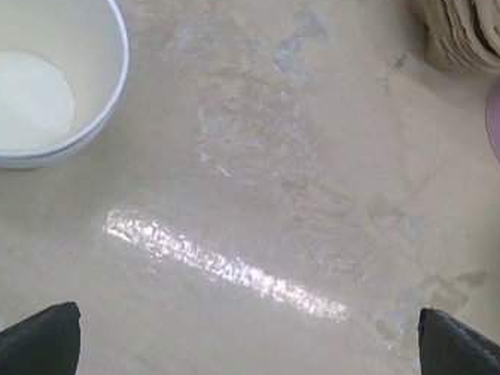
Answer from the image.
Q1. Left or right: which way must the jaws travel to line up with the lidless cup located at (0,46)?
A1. Left.

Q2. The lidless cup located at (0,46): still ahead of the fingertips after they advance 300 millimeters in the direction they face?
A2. No.

